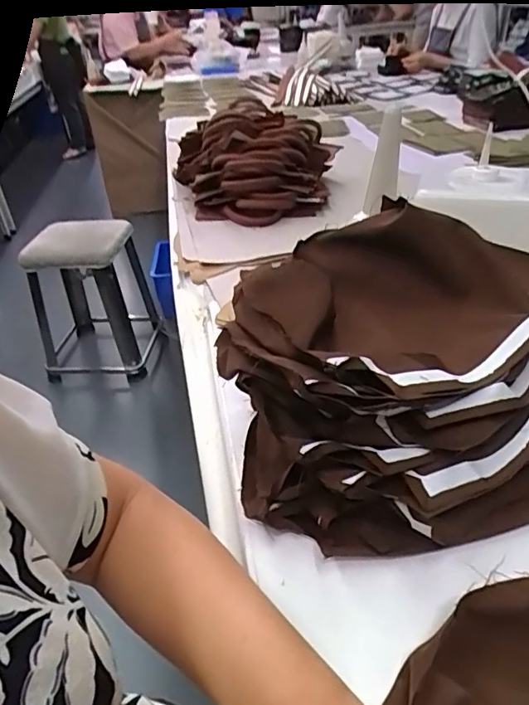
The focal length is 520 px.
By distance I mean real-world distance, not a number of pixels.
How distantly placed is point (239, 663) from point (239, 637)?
1.4cm

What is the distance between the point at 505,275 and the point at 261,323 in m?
0.25

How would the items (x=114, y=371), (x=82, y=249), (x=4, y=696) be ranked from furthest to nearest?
(x=114, y=371) → (x=82, y=249) → (x=4, y=696)

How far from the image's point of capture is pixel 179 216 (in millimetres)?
1067

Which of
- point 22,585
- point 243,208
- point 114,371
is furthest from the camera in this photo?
point 114,371

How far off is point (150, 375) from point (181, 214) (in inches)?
42.93

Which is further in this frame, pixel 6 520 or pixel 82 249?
pixel 82 249

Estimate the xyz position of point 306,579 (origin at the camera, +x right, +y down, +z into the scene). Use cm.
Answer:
(3.2, 17.2, 39.4)

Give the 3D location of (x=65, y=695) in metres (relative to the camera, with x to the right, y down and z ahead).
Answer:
(-0.090, 0.155, 0.235)

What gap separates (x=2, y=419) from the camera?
0.992 ft

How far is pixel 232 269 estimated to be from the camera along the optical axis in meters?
0.81

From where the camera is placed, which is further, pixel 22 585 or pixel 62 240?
pixel 62 240

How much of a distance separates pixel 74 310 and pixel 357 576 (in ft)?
6.57

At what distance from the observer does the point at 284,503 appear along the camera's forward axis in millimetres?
403

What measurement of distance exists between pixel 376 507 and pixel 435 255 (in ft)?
0.88

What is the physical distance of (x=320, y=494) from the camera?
393mm

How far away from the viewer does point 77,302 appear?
6.897ft

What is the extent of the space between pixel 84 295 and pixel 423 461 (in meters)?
1.88

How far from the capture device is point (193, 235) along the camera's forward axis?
1.01m

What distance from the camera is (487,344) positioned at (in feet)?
1.59

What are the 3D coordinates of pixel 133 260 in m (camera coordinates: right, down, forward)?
(-0.536, -0.376, 2.127)

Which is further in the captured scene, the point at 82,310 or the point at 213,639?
the point at 82,310

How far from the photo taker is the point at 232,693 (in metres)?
0.31
